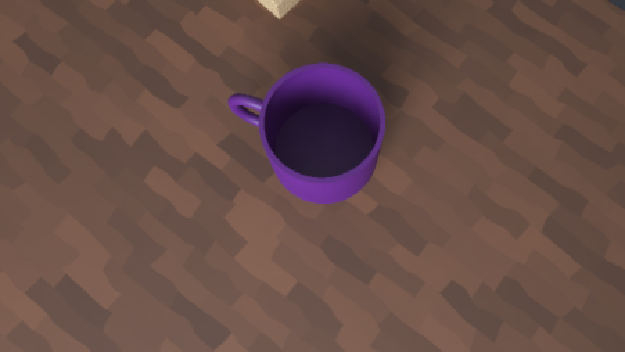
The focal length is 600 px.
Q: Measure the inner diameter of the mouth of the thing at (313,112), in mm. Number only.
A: 90
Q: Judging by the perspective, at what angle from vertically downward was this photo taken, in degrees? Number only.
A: 14
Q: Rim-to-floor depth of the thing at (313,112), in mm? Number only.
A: 80
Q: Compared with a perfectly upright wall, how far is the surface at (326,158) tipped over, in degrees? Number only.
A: 90
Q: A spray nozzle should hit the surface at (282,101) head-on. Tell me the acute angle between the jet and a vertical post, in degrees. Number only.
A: 90
